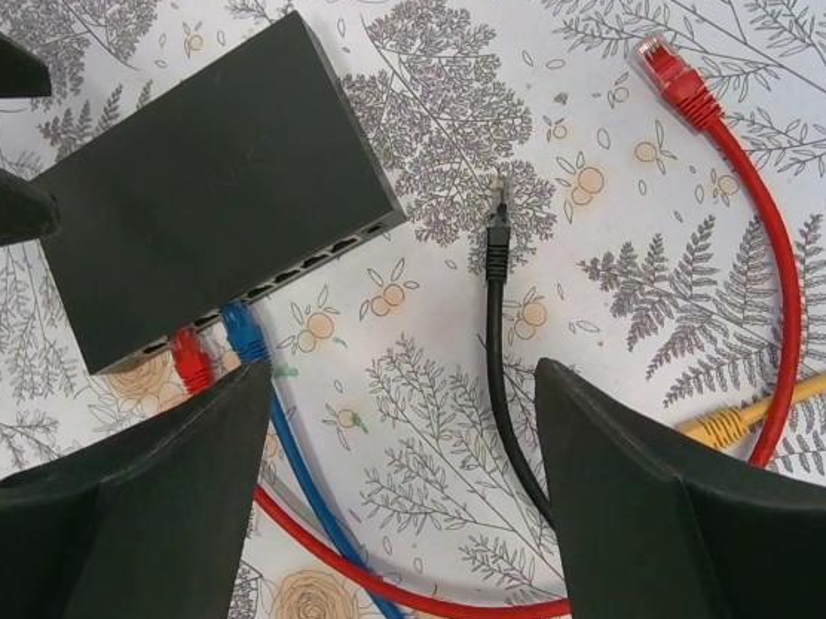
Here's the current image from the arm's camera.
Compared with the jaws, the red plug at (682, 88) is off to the right.
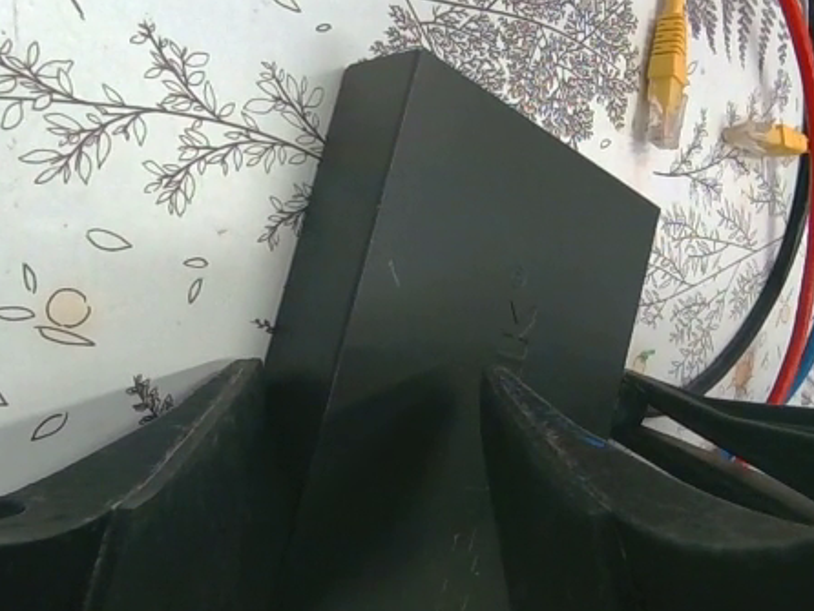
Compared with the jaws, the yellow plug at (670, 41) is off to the right.
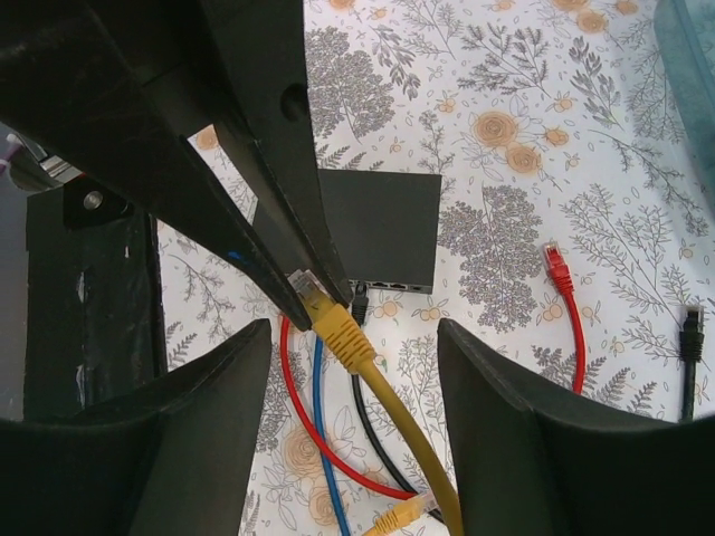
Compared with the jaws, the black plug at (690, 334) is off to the right.
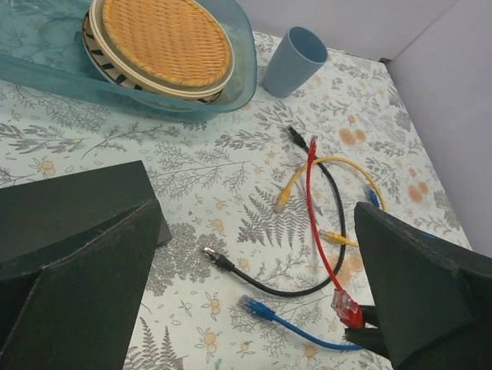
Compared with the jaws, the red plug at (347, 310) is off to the right.
